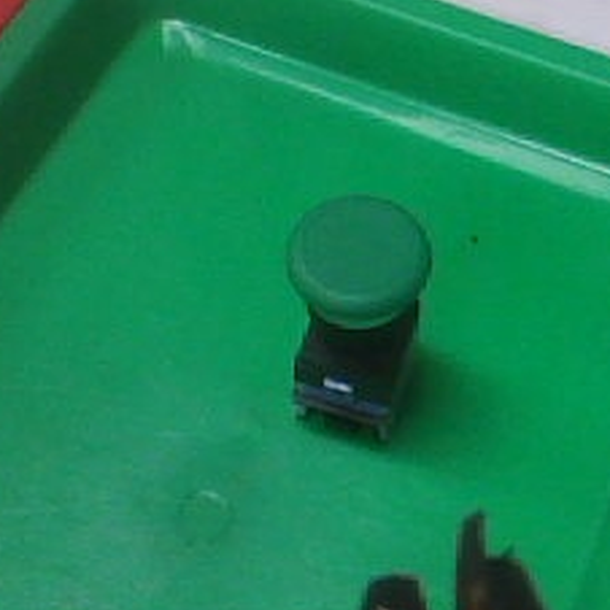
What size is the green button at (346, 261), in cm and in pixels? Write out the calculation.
Real size ≈ 3.6 cm
Endpoints: (290, 261), (430, 261)
Size in pixels = 430 − 290 = 140 px
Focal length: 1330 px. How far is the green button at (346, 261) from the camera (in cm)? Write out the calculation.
Depth = focal length × real size ÷ size in pixels = 1330 × 3.6 ÷ 140 = 34.2 cm
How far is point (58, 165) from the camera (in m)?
0.45
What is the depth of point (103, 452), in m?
0.39
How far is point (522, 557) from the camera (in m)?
0.38
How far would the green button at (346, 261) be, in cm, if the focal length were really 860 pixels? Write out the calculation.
Depth = focal length × real size ÷ size in pixels = 860 × 3.6 ÷ 140 = 22.1 cm
